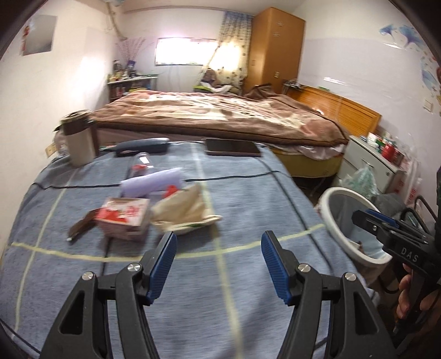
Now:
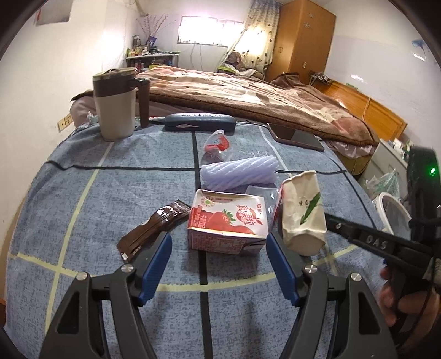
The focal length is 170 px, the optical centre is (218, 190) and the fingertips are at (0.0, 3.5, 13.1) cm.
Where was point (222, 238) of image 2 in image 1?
[111, 225]
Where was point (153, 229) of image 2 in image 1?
[85, 222]
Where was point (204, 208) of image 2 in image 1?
[108, 207]
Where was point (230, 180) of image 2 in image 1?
[139, 190]
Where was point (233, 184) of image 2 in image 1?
[142, 192]
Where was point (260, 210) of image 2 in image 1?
[140, 208]
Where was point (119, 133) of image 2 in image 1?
[83, 161]
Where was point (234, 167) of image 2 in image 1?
[141, 180]
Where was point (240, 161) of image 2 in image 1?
[147, 175]
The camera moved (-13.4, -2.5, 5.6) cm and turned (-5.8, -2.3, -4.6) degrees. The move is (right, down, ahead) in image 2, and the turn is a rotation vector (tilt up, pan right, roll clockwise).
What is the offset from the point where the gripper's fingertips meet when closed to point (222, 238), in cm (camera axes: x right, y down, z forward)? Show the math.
In image 1: (111, 225)
Lens distortion: too large to triangulate
Estimated depth ≈ 13.7 cm
Right of the camera = (x − centre x) × depth / focal length = (222 − 218) × 13.7 / 170 = 0.3 cm
Down from the camera = (y − centre y) × depth / focal length = (238 − 190) × 13.7 / 170 = 3.9 cm
Offset = (right, down, depth) − fingertips = (0.3, 3.9, 13.7) − (0.0, 3.5, 13.1) = (0.3, 0.4, 0.6) cm
If I closed now, would that point be between the fingertips? yes
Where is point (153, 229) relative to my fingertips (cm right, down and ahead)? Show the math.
In image 1: (85, 222)
Lens distortion: too large to triangulate
Estimated depth ≈ 15.2 cm
Right of the camera ≈ -6.2 cm
Down from the camera ≈ 3.8 cm
Offset = (right, down, depth) − fingertips = (-6.2, 3.8, 15.2) − (0.0, 3.5, 13.1) = (-6.2, 0.3, 2.1) cm
If I closed now, would that point be between the fingertips? no
